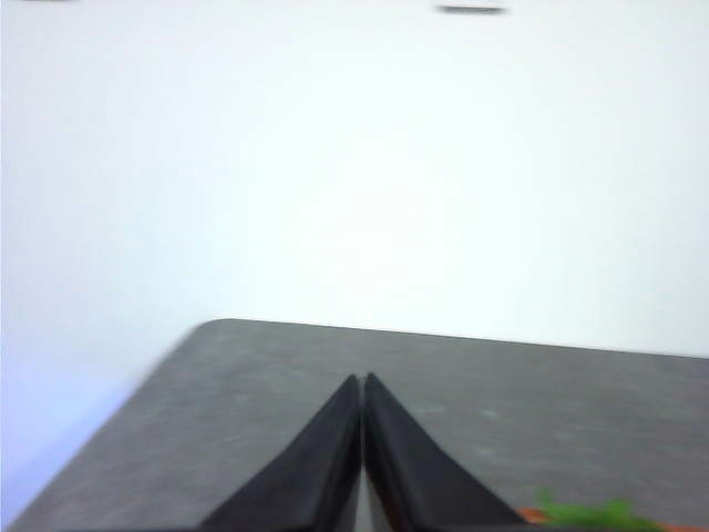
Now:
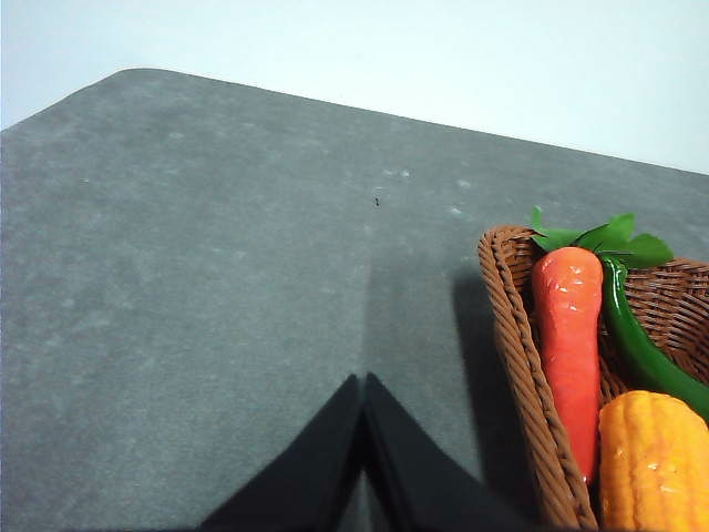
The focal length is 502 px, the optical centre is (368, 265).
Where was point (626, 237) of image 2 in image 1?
[615, 513]
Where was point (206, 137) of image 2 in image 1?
[263, 397]
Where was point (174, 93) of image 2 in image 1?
[236, 347]
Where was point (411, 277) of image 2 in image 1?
out of view
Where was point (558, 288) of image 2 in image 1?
out of view
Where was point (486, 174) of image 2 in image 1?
[508, 395]
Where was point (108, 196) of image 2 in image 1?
[187, 484]
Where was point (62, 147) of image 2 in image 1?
[151, 432]
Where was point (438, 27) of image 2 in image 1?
[448, 265]
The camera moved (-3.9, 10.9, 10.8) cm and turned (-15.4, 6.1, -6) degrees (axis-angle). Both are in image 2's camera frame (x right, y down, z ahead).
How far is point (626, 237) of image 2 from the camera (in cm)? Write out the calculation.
Same point in image 1: (615, 513)
Lens distortion: small
With the camera's turn undone = (615, 513) rotated by (15.4, -6.1, 6) degrees = (516, 373)
Parallax in y = 373 - 237 = 136 px
Pixels from centre = 373 - 265 = 108 px
Depth = (focal length * move down - pixels from centre * move ahead) / parallax = (502 * 10.9 - 108 * 10.8) / 136 = (5471.8 - 1166.4) / 136 = 4305.4 / 136 = 31.7 cm
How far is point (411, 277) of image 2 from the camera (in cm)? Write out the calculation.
Same point in image 1: out of view, so can't triangulate
Depth by eye ~ 38.6 cm
